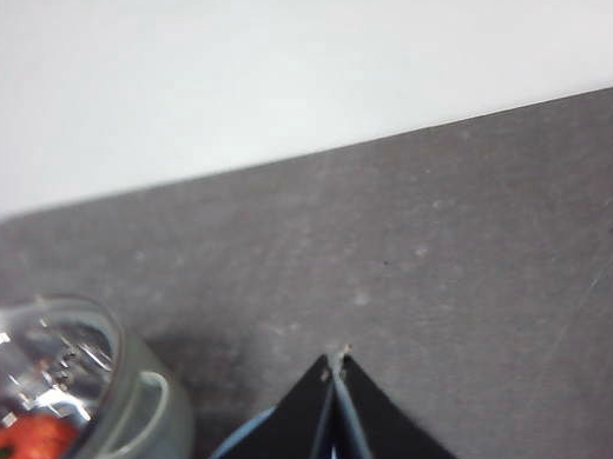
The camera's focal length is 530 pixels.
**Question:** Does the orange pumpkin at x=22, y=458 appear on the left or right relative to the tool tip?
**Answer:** Left

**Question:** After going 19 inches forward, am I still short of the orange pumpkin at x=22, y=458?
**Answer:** No

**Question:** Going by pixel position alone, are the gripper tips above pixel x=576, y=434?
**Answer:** Yes

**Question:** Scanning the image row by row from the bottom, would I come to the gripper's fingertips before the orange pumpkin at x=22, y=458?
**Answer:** No

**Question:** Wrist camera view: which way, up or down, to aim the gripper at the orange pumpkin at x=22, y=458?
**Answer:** Down

